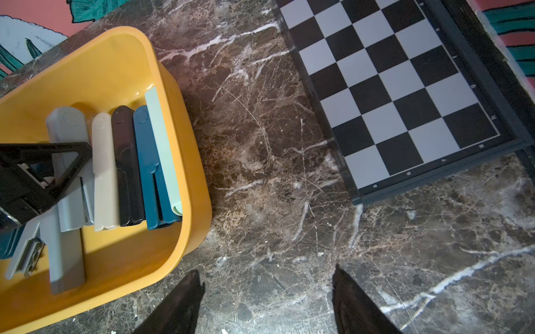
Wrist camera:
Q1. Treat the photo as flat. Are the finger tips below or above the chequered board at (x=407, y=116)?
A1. below

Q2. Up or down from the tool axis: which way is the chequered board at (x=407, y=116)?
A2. up

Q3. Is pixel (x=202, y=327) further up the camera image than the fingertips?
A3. no

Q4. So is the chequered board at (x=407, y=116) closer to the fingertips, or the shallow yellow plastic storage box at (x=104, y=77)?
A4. the chequered board

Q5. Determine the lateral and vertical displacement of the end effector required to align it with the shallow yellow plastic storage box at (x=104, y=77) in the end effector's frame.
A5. left: 203 mm, up: 82 mm

